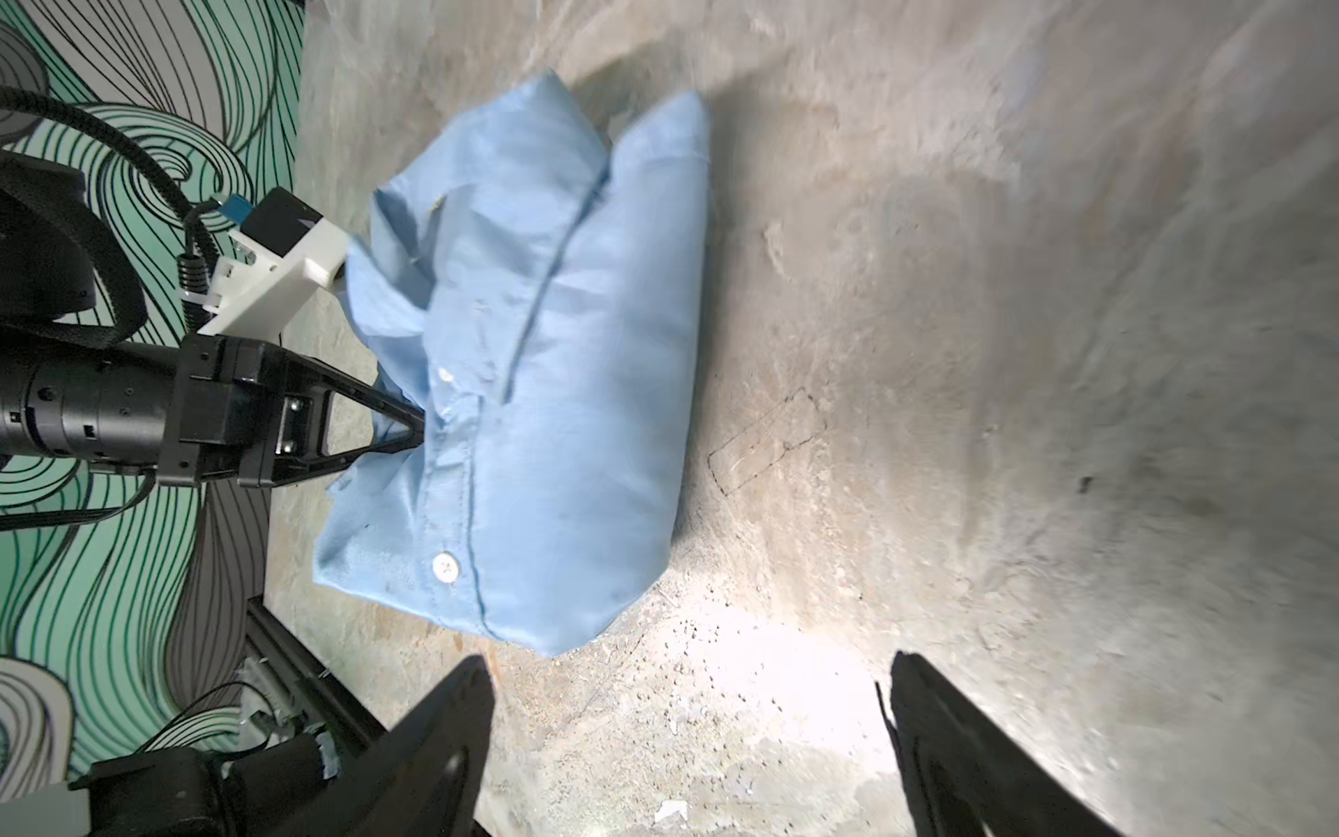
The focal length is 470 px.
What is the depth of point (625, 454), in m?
0.18
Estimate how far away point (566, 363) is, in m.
0.17
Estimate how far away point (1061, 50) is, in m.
0.14
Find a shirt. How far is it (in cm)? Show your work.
Position in the image: (550, 362)
Edge pixels: (487, 636), (543, 74)
Size in the image = sqrt((543 - 487)**2 + (636 - 74)**2) = 565 px
True size ~ 21.5 cm
Depth = focal length * true size / size in the image = 470 * 21.5 / 565 = 17.9 cm
